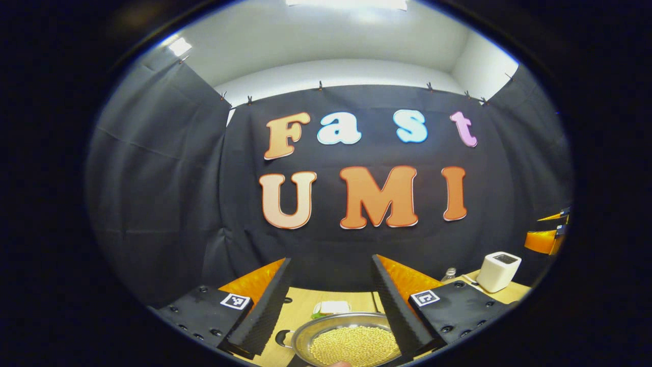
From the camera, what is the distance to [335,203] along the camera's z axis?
692 millimetres

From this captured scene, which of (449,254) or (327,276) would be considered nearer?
(449,254)

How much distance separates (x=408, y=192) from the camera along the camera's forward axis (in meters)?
0.617

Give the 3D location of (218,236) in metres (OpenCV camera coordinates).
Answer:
(-0.595, 0.330, 0.722)

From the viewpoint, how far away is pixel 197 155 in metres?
0.669

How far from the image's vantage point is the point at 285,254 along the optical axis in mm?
720

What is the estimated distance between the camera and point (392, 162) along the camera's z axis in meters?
0.649

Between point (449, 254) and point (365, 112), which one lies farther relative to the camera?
point (365, 112)

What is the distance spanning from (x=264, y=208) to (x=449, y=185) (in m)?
0.885

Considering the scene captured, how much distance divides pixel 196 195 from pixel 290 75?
1524 mm

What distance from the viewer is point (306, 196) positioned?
2.345 ft

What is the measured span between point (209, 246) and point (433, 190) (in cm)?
113.1

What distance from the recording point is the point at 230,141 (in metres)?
0.837

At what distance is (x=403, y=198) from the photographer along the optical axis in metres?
0.621

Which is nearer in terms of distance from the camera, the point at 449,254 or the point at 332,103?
the point at 449,254

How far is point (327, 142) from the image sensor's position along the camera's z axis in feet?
2.421

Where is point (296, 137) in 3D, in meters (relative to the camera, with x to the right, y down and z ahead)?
(-0.146, -0.261, 0.775)

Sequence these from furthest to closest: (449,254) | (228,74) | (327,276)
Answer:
(228,74) → (327,276) → (449,254)

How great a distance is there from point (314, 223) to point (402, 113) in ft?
2.404

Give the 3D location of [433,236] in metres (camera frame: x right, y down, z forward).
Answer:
(0.468, 0.258, 0.563)

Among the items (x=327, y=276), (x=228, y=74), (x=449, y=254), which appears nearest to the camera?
(x=449, y=254)

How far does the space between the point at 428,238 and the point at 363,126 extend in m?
0.647

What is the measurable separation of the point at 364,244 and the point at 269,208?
0.481m
